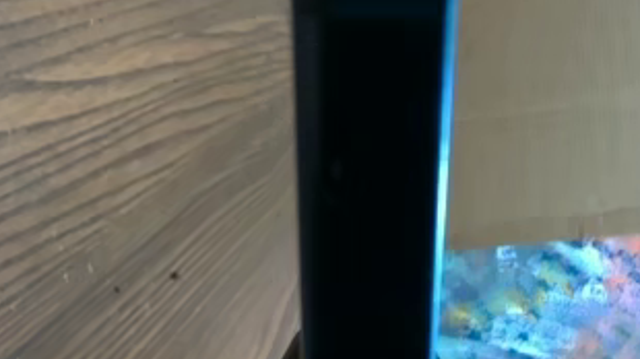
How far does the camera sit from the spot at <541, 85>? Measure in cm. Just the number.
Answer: 98.7
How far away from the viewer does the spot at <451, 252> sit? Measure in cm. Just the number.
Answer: 112.1
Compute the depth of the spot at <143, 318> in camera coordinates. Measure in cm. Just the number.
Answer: 26.3
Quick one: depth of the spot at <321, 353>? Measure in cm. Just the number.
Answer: 5.9
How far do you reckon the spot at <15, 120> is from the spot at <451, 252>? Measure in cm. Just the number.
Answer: 97.6
